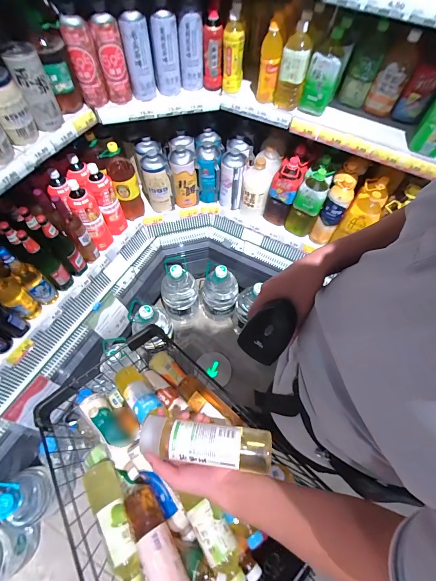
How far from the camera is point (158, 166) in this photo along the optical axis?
3.845ft

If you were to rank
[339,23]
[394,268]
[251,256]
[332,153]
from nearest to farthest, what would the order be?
[394,268], [339,23], [332,153], [251,256]

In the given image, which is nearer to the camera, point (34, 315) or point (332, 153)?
point (34, 315)

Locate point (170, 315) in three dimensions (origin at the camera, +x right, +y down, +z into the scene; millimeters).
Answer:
(-257, 134, 1518)

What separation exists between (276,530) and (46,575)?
3.890ft

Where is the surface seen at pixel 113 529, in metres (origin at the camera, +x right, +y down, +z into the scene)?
(-0.200, 0.456, 0.537)

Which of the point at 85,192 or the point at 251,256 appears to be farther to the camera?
the point at 251,256

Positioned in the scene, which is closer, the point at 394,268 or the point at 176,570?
the point at 394,268

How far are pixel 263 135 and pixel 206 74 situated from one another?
38.4 cm

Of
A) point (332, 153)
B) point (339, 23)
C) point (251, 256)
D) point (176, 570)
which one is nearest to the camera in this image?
point (176, 570)

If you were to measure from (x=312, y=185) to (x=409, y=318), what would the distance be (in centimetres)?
100.1

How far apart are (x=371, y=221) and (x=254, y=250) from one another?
0.512 meters

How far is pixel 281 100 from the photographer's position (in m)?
1.015

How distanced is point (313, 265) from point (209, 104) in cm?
105.9

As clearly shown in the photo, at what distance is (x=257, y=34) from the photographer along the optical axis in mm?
1283

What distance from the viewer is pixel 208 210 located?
1.433m

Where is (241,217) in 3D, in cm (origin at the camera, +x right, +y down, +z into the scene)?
(11.5, -36.0, 138.1)

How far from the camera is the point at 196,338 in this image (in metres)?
1.504

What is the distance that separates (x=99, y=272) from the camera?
1.179m

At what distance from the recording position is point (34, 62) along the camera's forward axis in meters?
0.749

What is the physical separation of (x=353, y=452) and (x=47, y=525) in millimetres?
1332

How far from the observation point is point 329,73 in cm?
91.0

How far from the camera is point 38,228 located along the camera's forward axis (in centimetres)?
96.4
